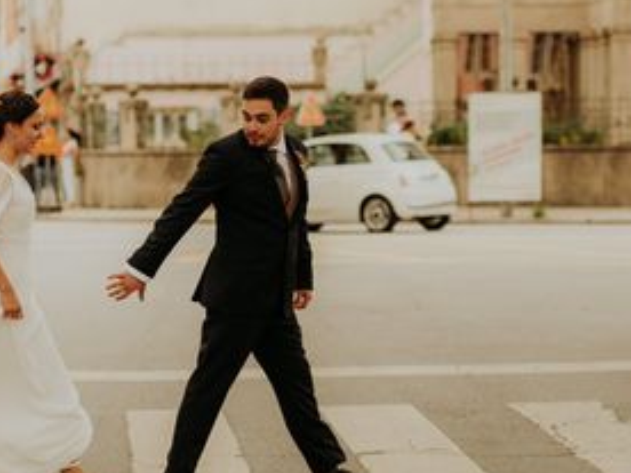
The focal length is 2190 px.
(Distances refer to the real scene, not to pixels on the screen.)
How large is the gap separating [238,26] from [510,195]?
1758cm

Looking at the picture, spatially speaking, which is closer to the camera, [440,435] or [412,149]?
[440,435]

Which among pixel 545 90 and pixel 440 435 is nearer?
pixel 440 435

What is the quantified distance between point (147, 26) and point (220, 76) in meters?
2.60

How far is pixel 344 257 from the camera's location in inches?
1049

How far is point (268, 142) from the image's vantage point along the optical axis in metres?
8.76

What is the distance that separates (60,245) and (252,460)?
66.9ft

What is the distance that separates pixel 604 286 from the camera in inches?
837

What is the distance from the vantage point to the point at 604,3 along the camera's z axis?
4548cm

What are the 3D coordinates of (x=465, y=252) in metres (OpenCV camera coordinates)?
(1.86, 0.20, 27.26)

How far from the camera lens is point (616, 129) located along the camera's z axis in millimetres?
42664

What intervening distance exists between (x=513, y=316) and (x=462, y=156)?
23905mm

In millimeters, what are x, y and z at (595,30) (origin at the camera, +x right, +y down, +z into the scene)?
(5897, -4333, 46134)

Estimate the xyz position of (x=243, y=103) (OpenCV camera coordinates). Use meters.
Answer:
(-0.29, -0.54, 8.91)

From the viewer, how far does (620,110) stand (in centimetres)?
4310

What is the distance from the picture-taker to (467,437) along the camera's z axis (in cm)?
1117

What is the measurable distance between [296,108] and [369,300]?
99.0 feet

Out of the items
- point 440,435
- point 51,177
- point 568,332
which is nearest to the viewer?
point 440,435

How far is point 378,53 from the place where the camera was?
1989 inches

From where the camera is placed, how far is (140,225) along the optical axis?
126 ft

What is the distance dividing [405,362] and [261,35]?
39717mm

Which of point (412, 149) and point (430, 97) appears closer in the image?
point (412, 149)

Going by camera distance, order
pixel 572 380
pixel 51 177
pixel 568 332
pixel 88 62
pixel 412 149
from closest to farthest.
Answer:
pixel 572 380
pixel 568 332
pixel 412 149
pixel 51 177
pixel 88 62
